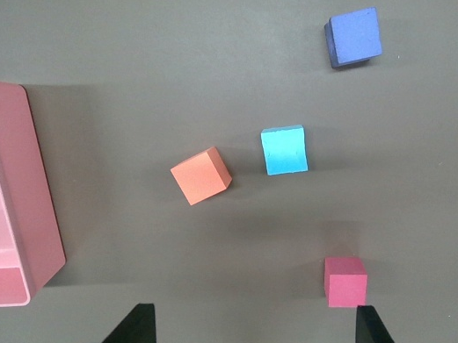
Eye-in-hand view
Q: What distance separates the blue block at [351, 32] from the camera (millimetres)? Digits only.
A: 437
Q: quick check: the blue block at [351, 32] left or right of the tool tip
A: right
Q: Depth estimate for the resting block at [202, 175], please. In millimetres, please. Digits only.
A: 484
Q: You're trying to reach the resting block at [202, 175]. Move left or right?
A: left
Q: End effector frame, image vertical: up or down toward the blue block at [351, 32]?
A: up
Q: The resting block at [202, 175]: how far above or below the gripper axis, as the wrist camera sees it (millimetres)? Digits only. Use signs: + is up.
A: 46
